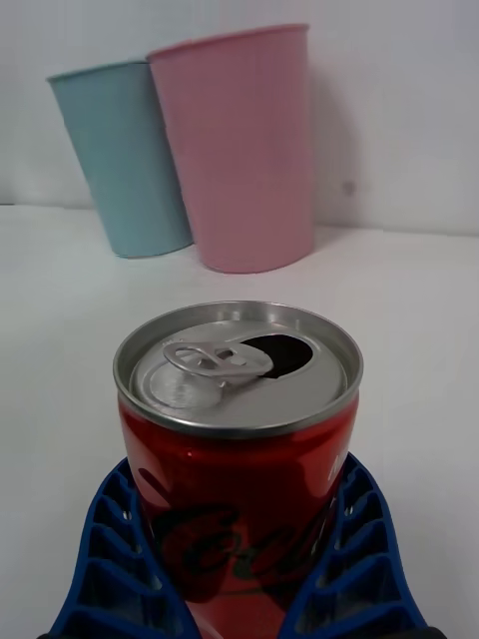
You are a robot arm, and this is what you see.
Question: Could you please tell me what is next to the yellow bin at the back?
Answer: There's no yellow bin; they're pink and light blue.

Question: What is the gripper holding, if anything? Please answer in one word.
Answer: Can

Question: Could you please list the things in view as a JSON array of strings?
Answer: ["red soda can", "pink bin", "light blue bin", "blue gripper fingers", "white surface", "white wall"]

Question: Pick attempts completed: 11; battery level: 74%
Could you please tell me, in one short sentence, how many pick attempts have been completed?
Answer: 11 pick attempts have been completed.

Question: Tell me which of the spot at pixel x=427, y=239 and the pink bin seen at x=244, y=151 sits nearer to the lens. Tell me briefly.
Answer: Pretty sure it's the pink bin seen at x=244, y=151.

